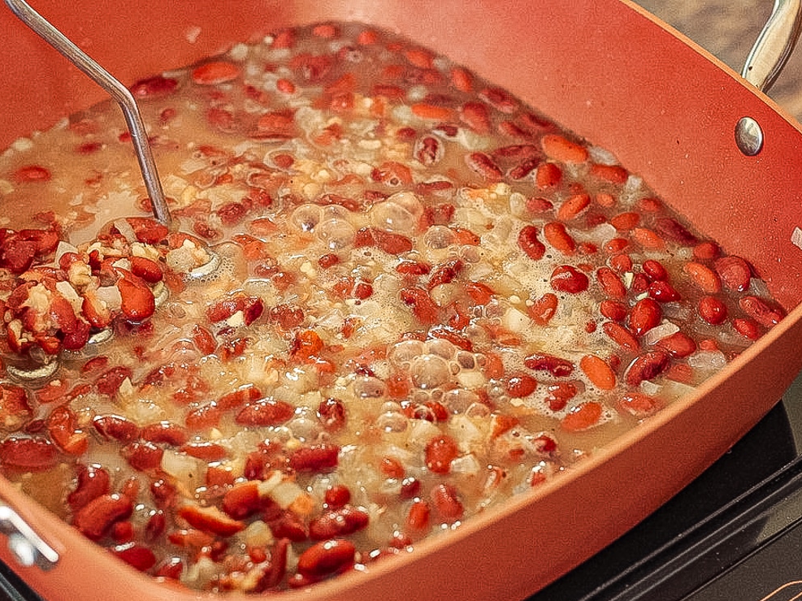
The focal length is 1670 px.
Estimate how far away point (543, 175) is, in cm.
57.7
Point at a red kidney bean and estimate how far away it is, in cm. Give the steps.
Location: (210, 521)
Endpoints: (178, 511), (241, 529)
Apparent size = √((241 - 178)² + (529 - 511)²) = 66 px
Real size ≈ 1.8 cm
Distance = focal length × real size / apparent size = 1670 × 1.8 / 66 = 45.5 cm
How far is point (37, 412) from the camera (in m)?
0.49
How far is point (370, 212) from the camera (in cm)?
56.4
